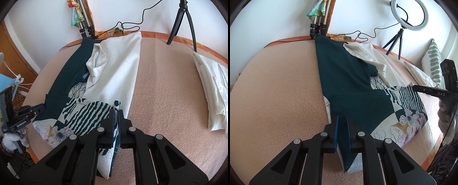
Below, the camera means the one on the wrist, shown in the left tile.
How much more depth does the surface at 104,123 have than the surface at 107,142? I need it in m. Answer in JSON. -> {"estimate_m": 0.025}
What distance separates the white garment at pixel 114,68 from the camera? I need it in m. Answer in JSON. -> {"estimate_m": 0.197}
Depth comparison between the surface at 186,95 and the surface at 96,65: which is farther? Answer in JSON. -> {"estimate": "surface at 96,65"}
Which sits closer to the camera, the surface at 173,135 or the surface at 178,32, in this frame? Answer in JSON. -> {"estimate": "surface at 173,135"}
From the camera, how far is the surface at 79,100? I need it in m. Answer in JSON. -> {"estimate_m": 0.168}
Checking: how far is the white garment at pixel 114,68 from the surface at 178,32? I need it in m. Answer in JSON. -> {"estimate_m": 0.369}
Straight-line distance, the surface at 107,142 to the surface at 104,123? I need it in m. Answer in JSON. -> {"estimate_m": 0.027}
